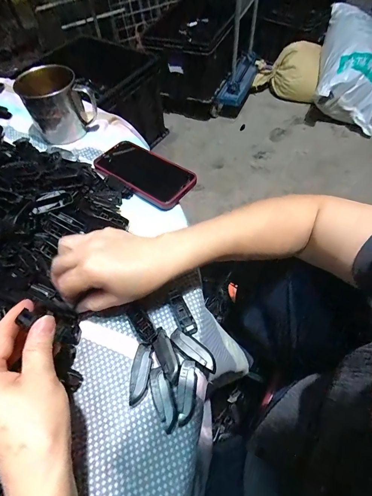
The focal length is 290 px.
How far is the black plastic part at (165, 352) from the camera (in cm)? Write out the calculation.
Endpoints: (156, 330), (177, 379)
True span ≈ 5.2 cm
Apparent span = √((177 - 156)² + (379 - 330)²) = 53 px
Depth = focal length × true span / apparent span = 290 × 5.2 / 53 = 28.5 cm
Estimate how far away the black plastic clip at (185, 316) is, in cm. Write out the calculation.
Endpoints: (171, 293), (192, 335)
True span ≈ 5.0 cm
Apparent span = √((192 - 171)² + (335 - 293)²) = 47 px
Depth = focal length × true span / apparent span = 290 × 5.0 / 47 = 30.9 cm
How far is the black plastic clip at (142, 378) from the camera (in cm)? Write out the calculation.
Endpoints: (145, 343), (132, 407)
True span ≈ 6.3 cm
Apparent span = √((145 - 132)² + (407 - 343)²) = 65 px
Depth = focal length × true span / apparent span = 290 × 6.3 / 65 = 28.1 cm
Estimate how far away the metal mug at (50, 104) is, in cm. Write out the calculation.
Endpoints: (34, 67), (79, 139)
True span ≈ 14.4 cm
Apparent span = √((79 - 34)² + (139 - 67)²) = 85 px
Depth = focal length × true span / apparent span = 290 × 14.4 / 85 = 49.1 cm
